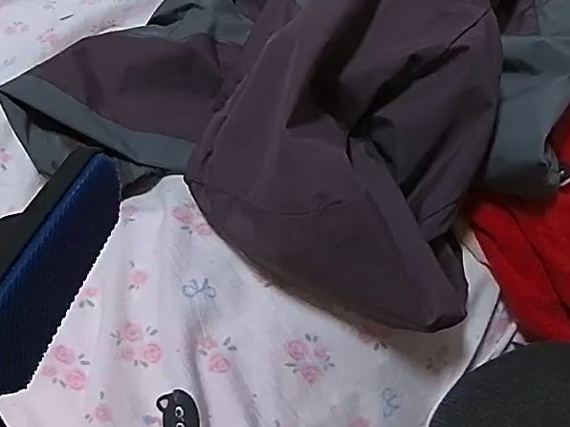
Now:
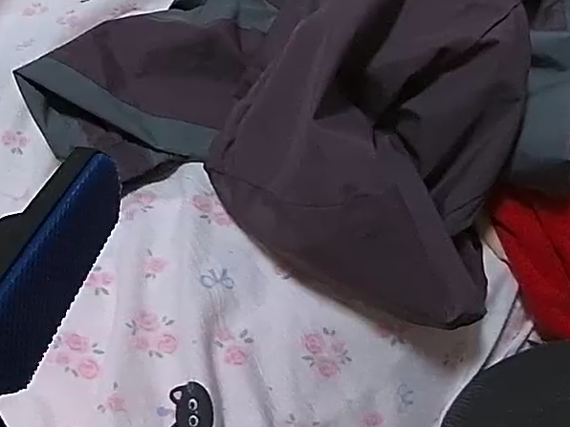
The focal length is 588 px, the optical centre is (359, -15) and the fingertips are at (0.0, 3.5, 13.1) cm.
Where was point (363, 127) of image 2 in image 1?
[338, 135]
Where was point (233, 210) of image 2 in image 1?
[213, 220]
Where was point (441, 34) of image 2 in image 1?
[412, 42]
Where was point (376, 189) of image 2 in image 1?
[350, 196]
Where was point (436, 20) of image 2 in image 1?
[407, 29]
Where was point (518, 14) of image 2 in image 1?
[488, 20]
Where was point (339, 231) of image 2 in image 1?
[316, 238]
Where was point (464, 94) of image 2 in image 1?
[437, 100]
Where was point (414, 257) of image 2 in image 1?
[391, 262]
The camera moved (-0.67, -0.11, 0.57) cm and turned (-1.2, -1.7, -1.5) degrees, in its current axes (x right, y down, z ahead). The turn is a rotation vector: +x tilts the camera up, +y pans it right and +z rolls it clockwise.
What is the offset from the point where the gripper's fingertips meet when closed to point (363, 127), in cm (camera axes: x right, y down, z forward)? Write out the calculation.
In image 1: (338, 135)
Lens distortion: too large to triangulate
Estimated depth ~ 27.8 cm
Right of the camera = (x - centre x) * depth / focal length = (363 - 359) * 27.8 / 588 = 0.2 cm
Down from the camera = (y - centre y) * depth / focal length = (127 - (-15)) * 27.8 / 588 = 6.7 cm
From the fingertips = (right, down, depth) - fingertips = (0.2, 6.7, 27.8) - (0.0, 3.5, 13.1) = (0.2, 3.2, 14.7) cm
Would the fingertips close on that exact spot? no
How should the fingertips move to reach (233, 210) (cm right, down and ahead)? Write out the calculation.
In image 1: (213, 220)
Lens distortion: too large to triangulate
Estimated depth ~ 30.7 cm
Right of the camera ~ -7.0 cm
Down from the camera ~ 12.6 cm
From the fingertips = (right, down, depth) - fingertips = (-7.0, 12.6, 30.7) - (0.0, 3.5, 13.1) = (-7.0, 9.1, 17.6) cm
Would the fingertips close on that exact spot? no
